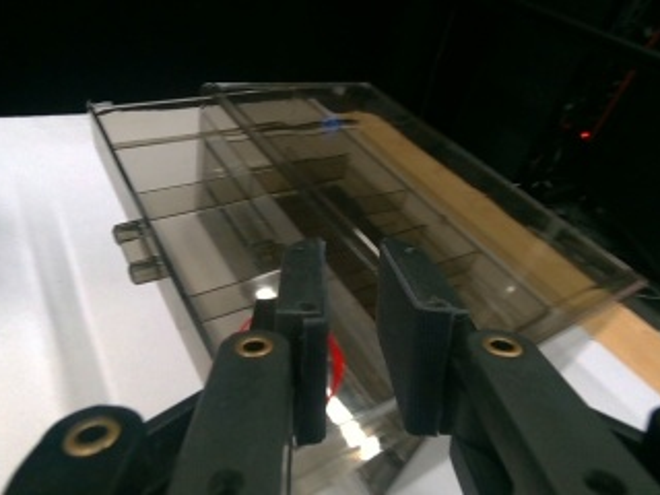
Prompt: is the point at <586, 42> more distant from the lens than the point at <54, 378>
(Y/N)
Response: Y

Prompt: is the point at <609, 390> more distant from the lens than the point at <570, 285>
(Y/N)
Response: Y

Prompt: is the point at <27, 250> more distant from the lens than the point at <36, 419>
(Y/N)
Response: Y

Prompt: What's the camera depth reading for the point at <60, 234> (mm)? Leave out the unit.
Response: 294

